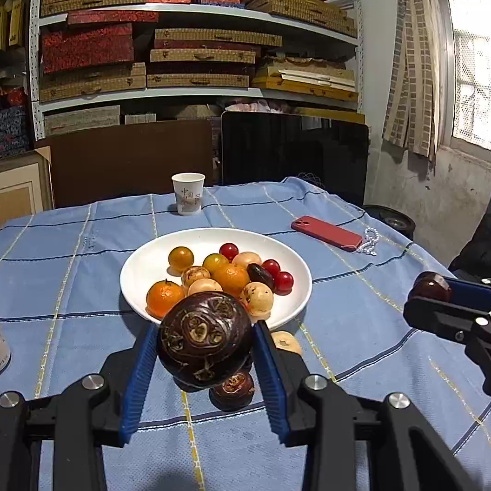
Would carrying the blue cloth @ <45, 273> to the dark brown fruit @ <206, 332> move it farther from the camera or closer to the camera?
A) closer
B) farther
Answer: A)
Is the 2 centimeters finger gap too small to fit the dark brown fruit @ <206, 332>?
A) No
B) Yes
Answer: B)
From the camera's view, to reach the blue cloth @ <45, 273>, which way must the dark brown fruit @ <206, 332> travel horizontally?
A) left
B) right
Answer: A)
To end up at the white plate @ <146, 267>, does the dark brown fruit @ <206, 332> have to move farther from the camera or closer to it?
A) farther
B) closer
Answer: A)
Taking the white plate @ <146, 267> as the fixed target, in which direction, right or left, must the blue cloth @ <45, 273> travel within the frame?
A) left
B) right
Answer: B)
